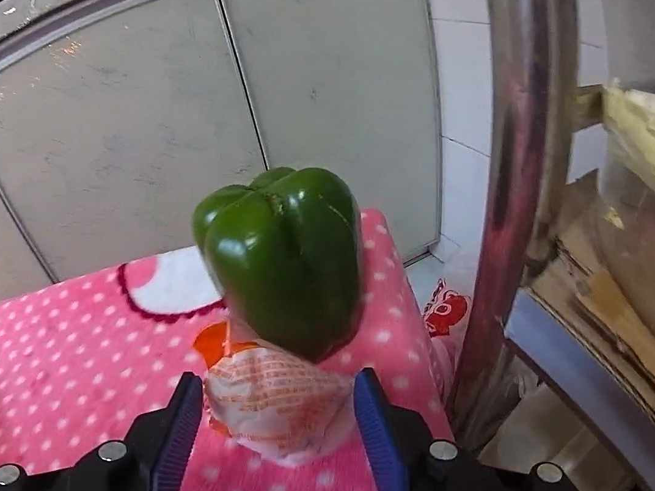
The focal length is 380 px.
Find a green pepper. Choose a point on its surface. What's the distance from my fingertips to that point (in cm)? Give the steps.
Where the fingertips would meet: at (280, 385), depth ≈ 12.9 cm
Green pepper: at (277, 242), depth ≈ 14.1 cm
Ahead = object depth − fingertip depth = 14.1 − 12.9 = 1.2 cm
Right of the fingertips ≈ -0.1 cm
Down from the fingertips ≈ -5.2 cm
Total distance = √(ahead² + right² + down²) = √(1.2² + (-0.1)² + (-5.2)²) = 5.3 cm
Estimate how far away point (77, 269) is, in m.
0.54
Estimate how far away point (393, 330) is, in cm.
17.6
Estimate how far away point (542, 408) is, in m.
0.23
